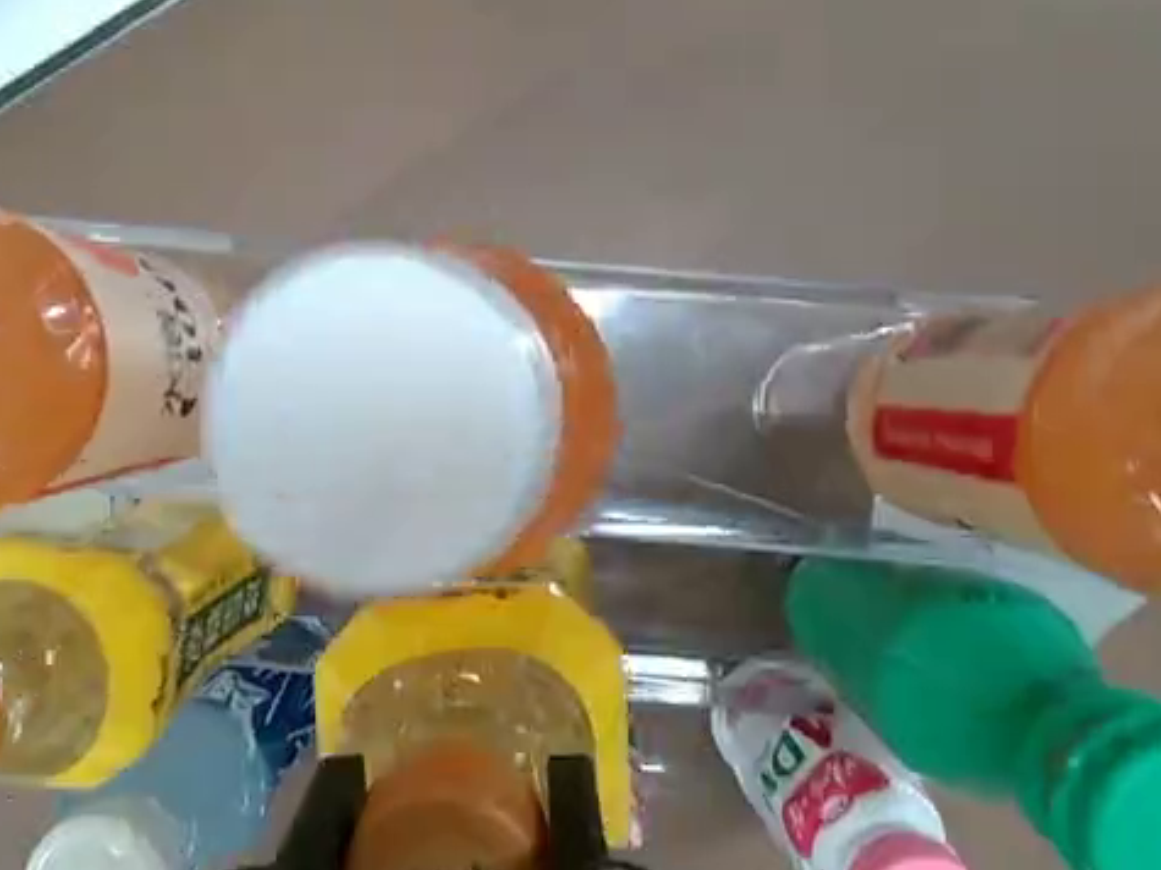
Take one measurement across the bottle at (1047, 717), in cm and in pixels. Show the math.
Real size ≈ 4.4 cm
Opposite edges: (995, 794), (1091, 653)
Size in pixels = √((1091 - 995)² + (794 - 653)²) = 171 px
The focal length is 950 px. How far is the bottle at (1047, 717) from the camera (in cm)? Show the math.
Distance from the camera = focal length × real size / size in pixels = 950 × 4.4 / 171 = 24.4 cm
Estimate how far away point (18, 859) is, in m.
0.506
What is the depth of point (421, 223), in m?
0.473
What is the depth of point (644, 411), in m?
0.289
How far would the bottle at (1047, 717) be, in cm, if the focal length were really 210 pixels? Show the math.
Distance from the camera = focal length × real size / size in pixels = 210 × 4.4 / 171 = 5.4 cm
